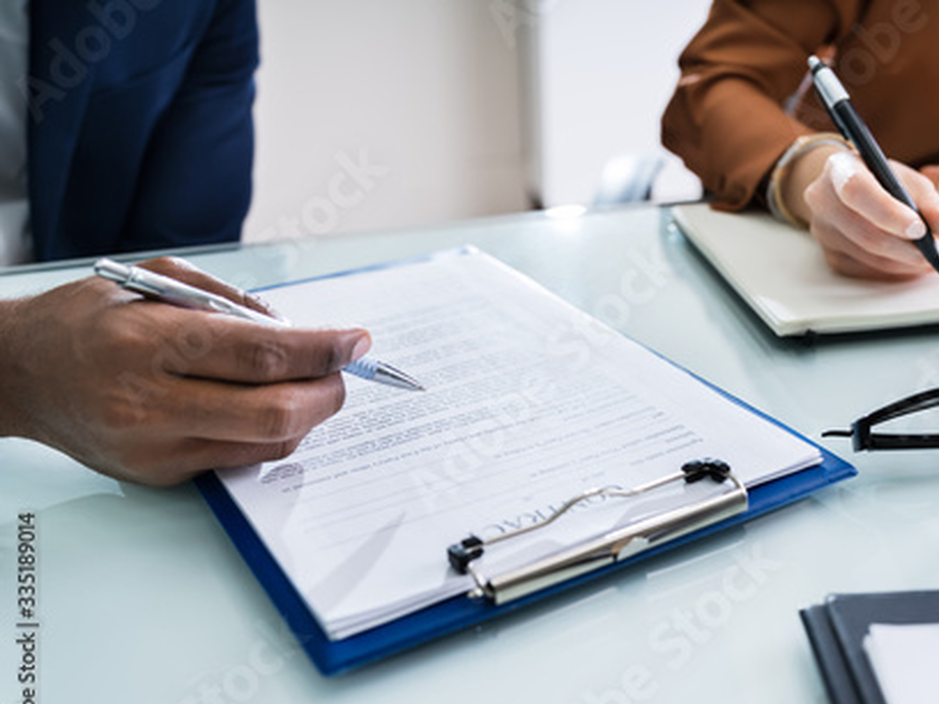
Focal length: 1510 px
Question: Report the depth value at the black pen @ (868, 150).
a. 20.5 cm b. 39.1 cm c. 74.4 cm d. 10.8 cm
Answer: c

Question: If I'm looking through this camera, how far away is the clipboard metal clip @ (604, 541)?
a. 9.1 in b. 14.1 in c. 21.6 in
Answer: c

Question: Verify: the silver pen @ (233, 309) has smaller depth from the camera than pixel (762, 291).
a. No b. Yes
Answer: b

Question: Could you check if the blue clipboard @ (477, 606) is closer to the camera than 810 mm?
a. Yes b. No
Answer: a

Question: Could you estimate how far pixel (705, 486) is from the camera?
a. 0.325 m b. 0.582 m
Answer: b

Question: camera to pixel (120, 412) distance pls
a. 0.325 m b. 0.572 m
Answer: b

